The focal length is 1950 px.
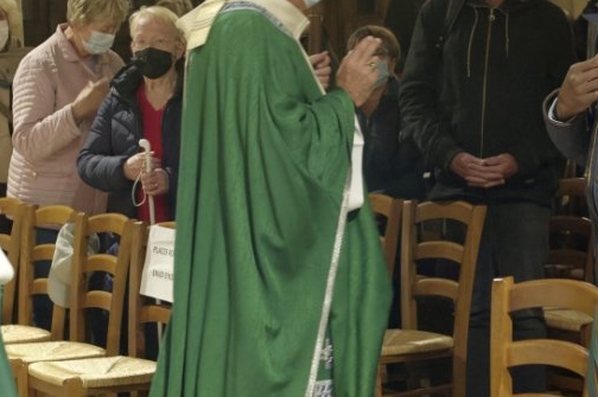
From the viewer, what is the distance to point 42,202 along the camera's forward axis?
7442mm

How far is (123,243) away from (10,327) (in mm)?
843

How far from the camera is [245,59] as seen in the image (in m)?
5.05

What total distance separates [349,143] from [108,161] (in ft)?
6.14

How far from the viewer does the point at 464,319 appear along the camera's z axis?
5523mm

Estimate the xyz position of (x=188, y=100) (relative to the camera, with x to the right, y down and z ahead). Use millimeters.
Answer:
(-297, -264, 5215)

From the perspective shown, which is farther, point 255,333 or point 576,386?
point 576,386

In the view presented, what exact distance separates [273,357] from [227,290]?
0.70 ft

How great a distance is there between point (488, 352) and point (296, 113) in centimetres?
168

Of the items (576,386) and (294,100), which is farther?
(576,386)

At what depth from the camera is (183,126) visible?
17.2ft

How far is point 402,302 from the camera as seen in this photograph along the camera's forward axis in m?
6.07

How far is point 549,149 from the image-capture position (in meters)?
6.44

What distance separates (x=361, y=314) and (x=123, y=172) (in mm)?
1801

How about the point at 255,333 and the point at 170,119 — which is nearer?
the point at 255,333

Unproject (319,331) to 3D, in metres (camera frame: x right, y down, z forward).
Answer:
(0.05, 0.34, 5.04)

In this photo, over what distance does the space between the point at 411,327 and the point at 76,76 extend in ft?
6.87

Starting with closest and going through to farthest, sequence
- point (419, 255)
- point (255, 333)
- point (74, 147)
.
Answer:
1. point (255, 333)
2. point (419, 255)
3. point (74, 147)

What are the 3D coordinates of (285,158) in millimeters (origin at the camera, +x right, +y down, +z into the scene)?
(-35, -104, 5015)

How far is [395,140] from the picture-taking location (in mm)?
7086

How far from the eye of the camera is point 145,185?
657cm

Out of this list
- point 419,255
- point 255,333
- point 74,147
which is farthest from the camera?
point 74,147

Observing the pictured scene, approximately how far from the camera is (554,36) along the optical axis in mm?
6535
